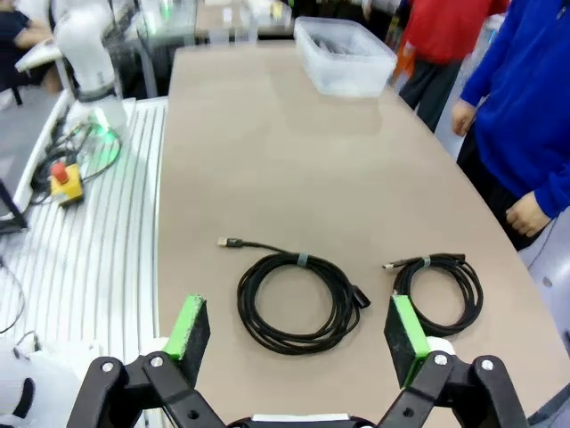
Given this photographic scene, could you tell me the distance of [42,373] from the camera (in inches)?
12.81

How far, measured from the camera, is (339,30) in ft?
2.925

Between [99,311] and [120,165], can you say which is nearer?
[99,311]

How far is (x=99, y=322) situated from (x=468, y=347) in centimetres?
61.0

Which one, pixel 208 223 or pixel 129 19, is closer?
pixel 208 223

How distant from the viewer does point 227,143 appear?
0.612 metres

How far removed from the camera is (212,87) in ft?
2.497

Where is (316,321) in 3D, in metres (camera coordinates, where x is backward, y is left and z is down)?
(-0.394, -0.037, 0.127)

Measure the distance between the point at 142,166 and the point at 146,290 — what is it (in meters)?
0.360

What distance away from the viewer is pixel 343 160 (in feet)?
1.971

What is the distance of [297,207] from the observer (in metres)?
0.514

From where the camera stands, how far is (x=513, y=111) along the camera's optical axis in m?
0.598

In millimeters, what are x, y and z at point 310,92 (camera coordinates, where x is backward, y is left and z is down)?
(-768, -58, -323)

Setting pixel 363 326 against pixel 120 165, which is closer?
pixel 363 326

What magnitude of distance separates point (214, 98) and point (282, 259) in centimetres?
47.9

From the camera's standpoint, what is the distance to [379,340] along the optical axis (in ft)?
1.250

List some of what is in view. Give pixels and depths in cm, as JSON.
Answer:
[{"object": "larger coil", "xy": [297, 301], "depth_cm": 40.9}, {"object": "smaller coil", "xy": [442, 283], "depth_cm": 43.9}, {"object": "bin", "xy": [343, 62], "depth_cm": 66.8}]

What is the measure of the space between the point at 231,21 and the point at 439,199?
172.3 centimetres
